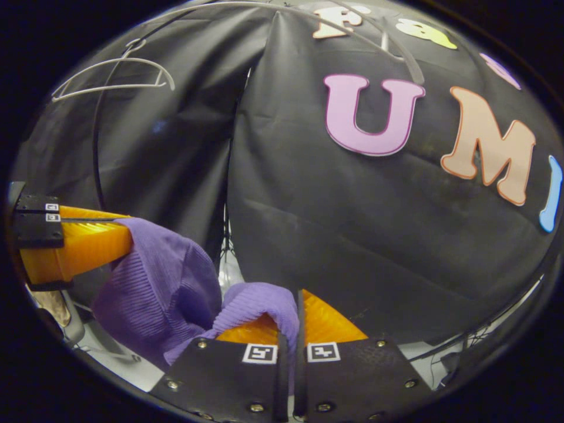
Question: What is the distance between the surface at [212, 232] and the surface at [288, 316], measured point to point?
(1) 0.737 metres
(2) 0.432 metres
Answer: (1) 0.737 metres

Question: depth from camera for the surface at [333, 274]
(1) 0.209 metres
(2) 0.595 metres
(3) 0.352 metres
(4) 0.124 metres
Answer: (2) 0.595 metres

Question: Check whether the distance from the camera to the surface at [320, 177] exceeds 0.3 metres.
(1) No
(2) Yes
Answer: (2) Yes

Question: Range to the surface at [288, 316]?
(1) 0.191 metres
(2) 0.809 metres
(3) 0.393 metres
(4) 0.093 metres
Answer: (4) 0.093 metres

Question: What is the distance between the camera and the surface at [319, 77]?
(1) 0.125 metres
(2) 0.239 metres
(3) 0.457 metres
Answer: (3) 0.457 metres

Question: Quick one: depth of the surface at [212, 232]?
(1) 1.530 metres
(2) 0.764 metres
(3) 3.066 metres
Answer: (2) 0.764 metres

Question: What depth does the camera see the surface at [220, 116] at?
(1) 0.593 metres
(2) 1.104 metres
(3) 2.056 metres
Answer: (1) 0.593 metres

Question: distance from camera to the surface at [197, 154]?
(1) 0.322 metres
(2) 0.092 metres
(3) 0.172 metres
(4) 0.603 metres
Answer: (4) 0.603 metres

